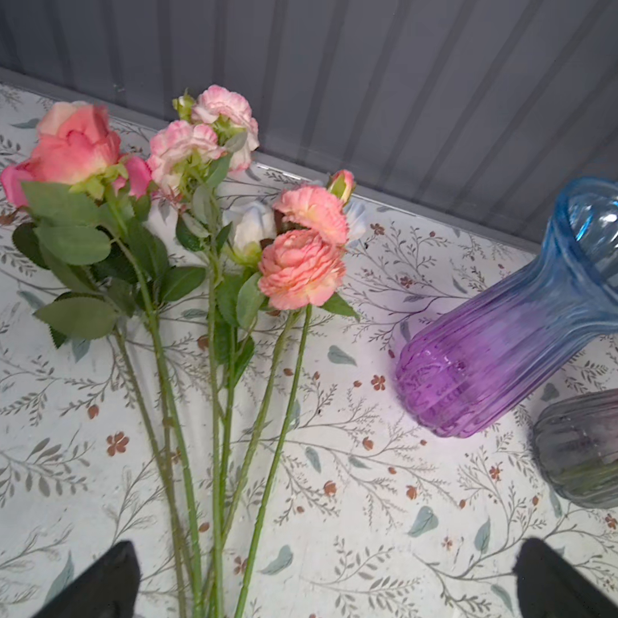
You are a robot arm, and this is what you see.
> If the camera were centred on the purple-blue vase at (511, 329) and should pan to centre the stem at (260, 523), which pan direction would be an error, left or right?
right
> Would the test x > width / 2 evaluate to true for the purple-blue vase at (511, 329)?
yes
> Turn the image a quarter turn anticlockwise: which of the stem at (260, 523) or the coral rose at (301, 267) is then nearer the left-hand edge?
the coral rose
